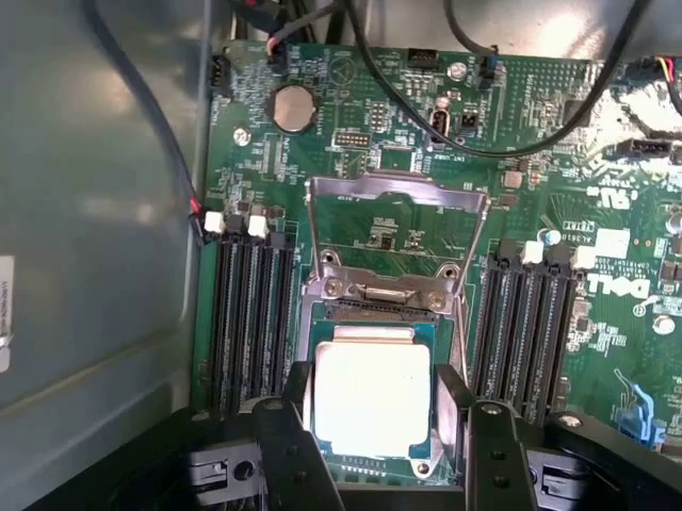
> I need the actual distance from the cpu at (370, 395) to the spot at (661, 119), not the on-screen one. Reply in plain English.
About 16.6 cm.
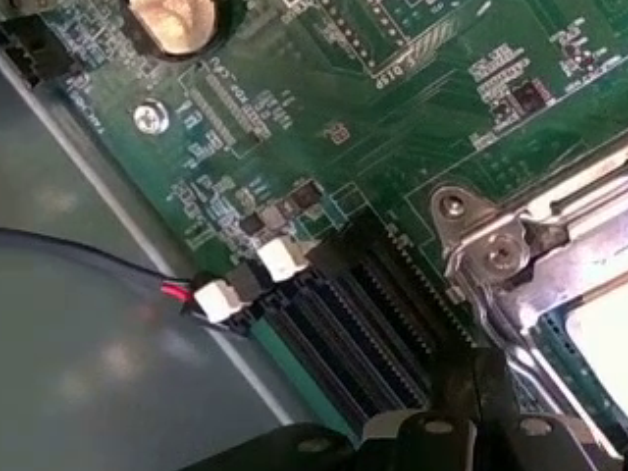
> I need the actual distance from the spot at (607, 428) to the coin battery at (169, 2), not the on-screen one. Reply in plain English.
About 13.0 cm.
